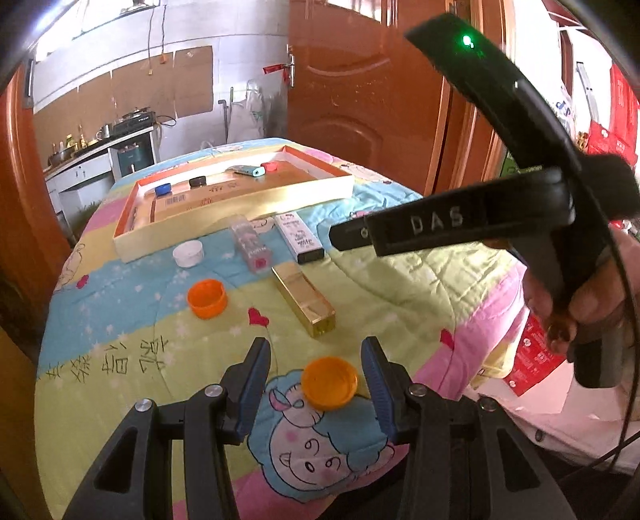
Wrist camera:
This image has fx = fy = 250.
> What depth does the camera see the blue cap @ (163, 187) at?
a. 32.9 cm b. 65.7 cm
a
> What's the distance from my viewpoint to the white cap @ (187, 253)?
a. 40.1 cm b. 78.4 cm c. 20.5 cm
c
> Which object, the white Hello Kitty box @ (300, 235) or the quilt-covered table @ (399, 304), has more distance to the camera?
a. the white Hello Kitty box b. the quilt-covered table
a
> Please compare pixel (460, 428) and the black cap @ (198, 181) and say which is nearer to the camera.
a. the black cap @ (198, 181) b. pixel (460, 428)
b
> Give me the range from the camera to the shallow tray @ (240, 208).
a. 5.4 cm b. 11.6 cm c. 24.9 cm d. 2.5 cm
c
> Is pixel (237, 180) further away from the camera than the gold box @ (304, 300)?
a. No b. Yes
b
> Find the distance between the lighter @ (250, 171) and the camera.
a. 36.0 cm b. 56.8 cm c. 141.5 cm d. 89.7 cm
a
